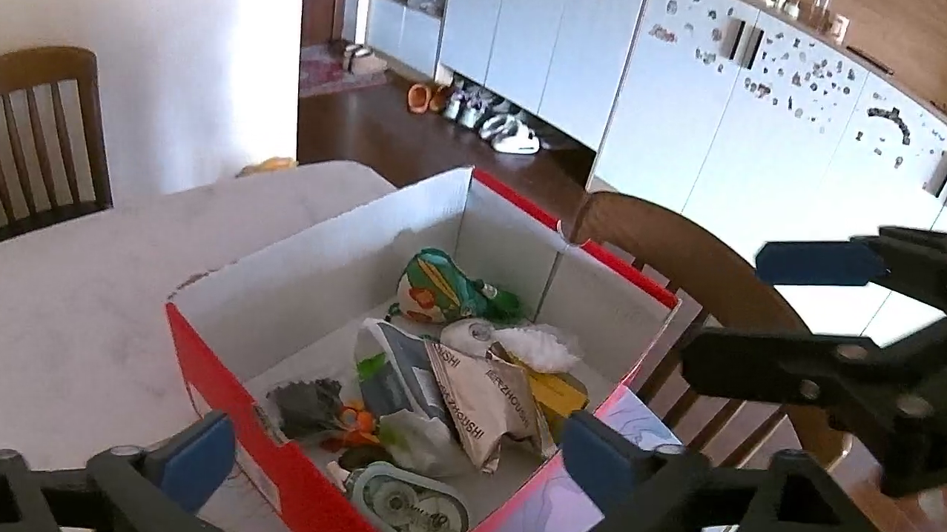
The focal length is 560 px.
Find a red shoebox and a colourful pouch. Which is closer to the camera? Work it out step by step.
Red shoebox: at (263, 321), depth ≈ 37.8 cm
Colourful pouch: at (432, 287), depth ≈ 42.2 cm
Compare the depths: 37.8 < 42.2
Closer to the camera: red shoebox
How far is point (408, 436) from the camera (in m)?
0.340
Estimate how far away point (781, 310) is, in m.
0.510
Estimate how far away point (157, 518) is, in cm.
7.2
